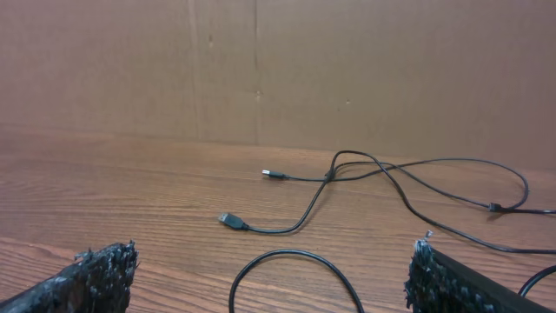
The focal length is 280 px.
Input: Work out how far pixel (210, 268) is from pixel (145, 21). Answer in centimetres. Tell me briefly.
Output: From pixel (210, 268) to pixel (145, 21) it is 54.3cm.
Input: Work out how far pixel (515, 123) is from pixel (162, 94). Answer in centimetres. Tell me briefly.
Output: From pixel (515, 123) to pixel (162, 94) it is 74.1cm.
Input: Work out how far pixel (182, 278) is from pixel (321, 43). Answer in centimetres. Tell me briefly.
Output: From pixel (182, 278) to pixel (321, 43) it is 47.1cm.
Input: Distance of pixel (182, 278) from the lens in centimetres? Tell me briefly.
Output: The z-distance from the camera to pixel (182, 278) is 31.3cm.
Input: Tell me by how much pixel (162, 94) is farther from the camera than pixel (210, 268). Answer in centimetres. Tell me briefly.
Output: The range offset of pixel (162, 94) beyond pixel (210, 268) is 33.3cm.
